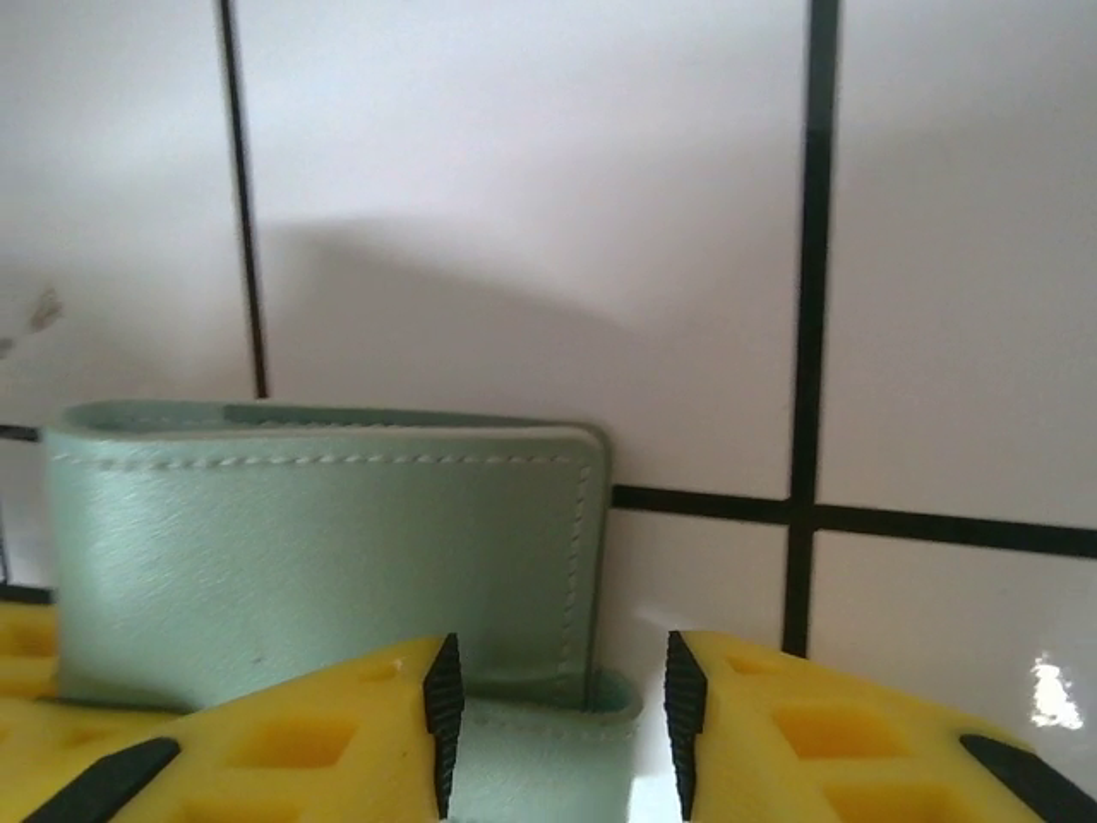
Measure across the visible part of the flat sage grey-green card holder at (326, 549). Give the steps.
Actual size ≈ 7.5 cm
Edge pixels: (55, 554), (602, 554)
Apparent size = 602 - 55 = 547 px
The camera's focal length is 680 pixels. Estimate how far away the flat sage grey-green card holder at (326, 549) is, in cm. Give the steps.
Depth = focal length · actual size / apparent size = 680 · 7.5 / 547 = 9.3 cm
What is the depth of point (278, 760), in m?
0.072
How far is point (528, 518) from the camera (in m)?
0.100
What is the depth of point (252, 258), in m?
0.127
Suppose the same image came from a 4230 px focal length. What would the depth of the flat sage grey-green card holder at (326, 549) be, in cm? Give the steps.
Depth = focal length · actual size / apparent size = 4230 · 7.5 / 547 = 58.0 cm
